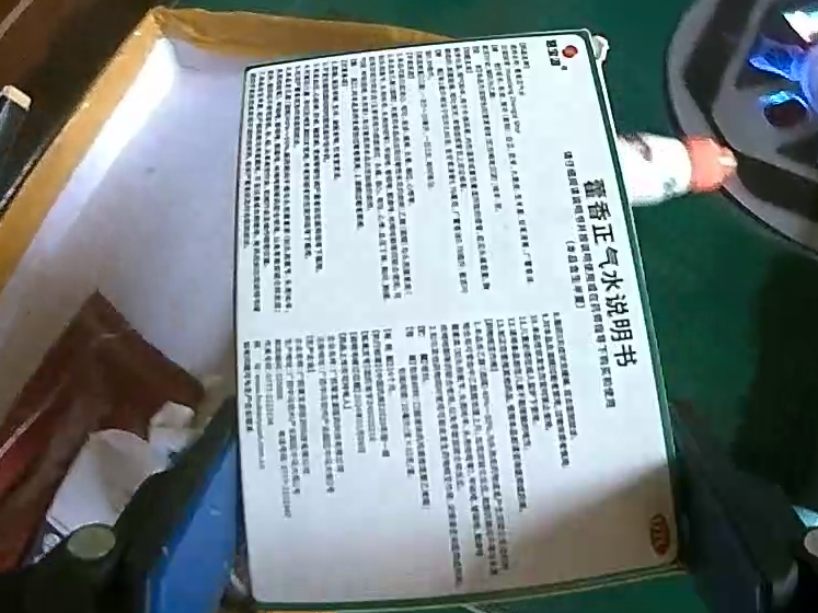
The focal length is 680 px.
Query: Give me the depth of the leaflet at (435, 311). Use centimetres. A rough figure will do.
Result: 11 cm
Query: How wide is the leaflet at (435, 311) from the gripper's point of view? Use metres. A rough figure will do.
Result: 0.07 m
